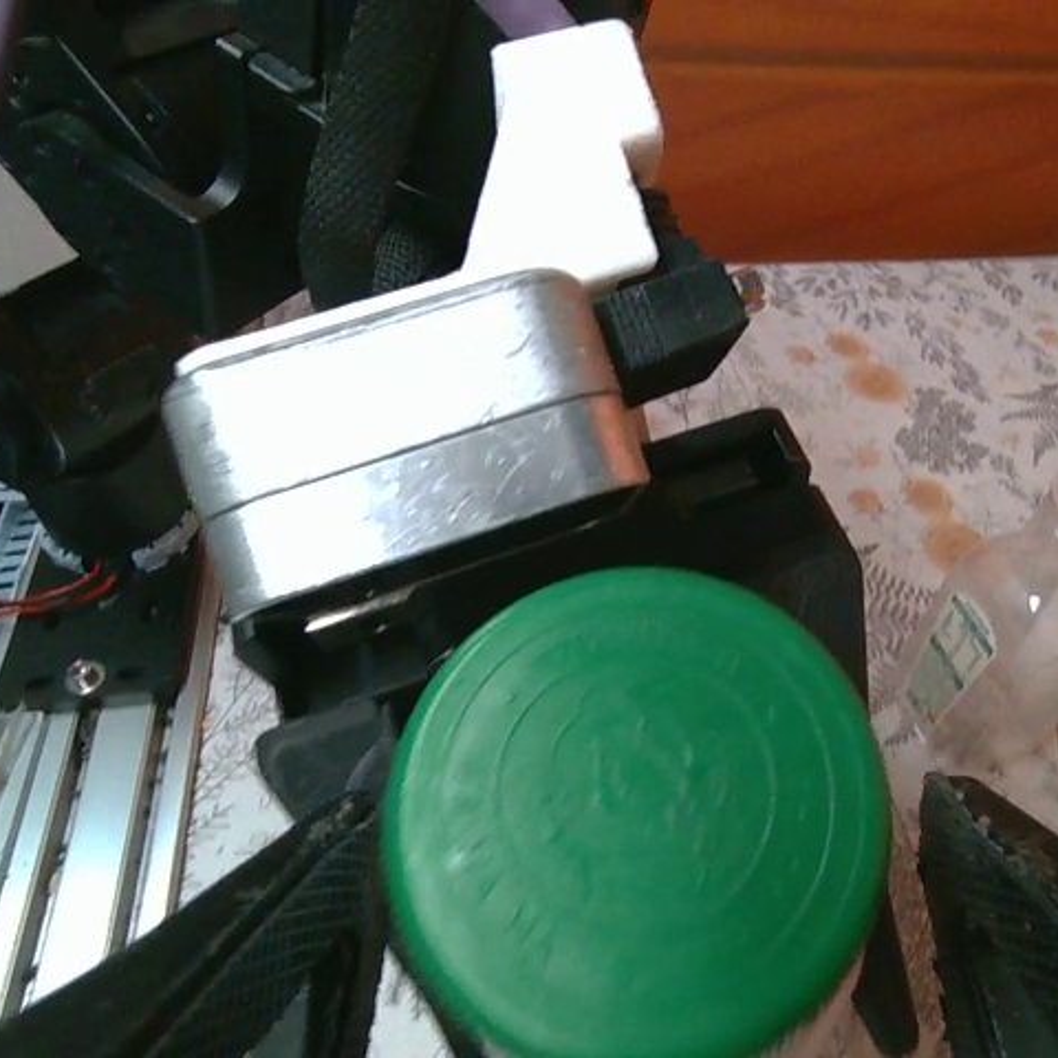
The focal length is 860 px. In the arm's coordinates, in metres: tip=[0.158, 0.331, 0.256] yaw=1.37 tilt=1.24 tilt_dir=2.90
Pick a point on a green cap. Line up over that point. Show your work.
Green cap: pixel (638, 803)
Spot straight below the gripper: (658, 824)
Offset right in the picture ≈ -0.006 m
Offset up in the picture ≈ -0.011 m, ignoring height (the point only appears above the landing spot because of the viewpoint)
Picture right, in the arm's axes = (cos(yaw), sin(yaw)) = (cos(1.37), sin(1.37)) = (0.199, 0.980)
Picture up, in the arm's axes = (-sin(yaw), cos(yaw)) = (-0.980, 0.199)
Move = offset right × picture right + offset up × picture up = -0.006 × (0.199, 0.980) + (-0.011) × (-0.980, 0.199) = (0.010, -0.008) m
Target = tip + move = (0.158, 0.331) + (0.010, -0.008) = (0.168, 0.323) m
Length of the move = √(0.010² + (-0.008)²) = 0.013 m
Lined up already (within 0.02 m)? 0.013 < 0.02, so yes
